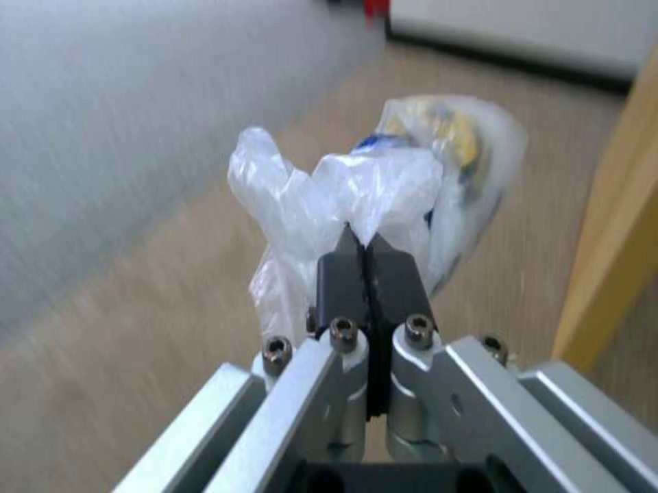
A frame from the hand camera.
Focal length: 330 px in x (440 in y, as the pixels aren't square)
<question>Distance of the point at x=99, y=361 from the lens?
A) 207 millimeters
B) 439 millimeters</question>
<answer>B</answer>
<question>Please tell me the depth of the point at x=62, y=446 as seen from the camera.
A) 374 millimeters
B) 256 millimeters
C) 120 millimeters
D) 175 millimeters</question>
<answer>A</answer>
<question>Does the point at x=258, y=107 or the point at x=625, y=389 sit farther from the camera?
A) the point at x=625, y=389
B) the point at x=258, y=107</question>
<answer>B</answer>
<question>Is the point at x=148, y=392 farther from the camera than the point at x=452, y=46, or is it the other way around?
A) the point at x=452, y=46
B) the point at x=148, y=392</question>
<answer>A</answer>
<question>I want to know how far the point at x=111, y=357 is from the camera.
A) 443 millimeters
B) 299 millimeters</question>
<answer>A</answer>
